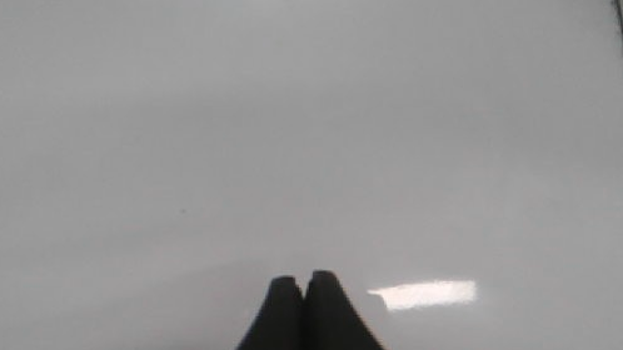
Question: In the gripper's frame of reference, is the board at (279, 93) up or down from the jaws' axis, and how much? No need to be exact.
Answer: 3 cm up.

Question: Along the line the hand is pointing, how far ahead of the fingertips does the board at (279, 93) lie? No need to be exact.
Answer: 6 cm.

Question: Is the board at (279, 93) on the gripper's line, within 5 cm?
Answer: Yes.

